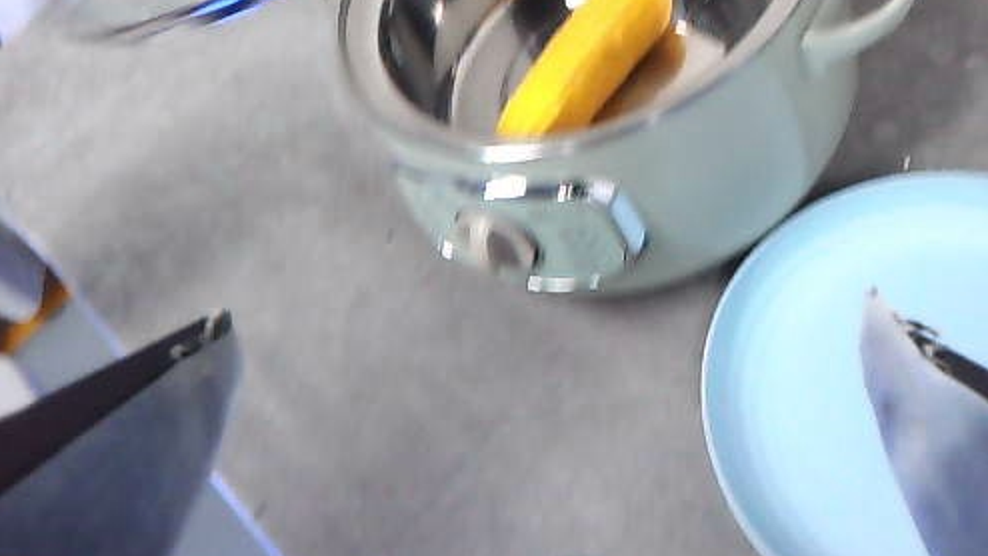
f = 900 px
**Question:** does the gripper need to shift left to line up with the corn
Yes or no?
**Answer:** No

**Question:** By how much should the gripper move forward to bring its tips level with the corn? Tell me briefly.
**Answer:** For the fingertips to be even with the corn, the arm must advance 31.7 cm.

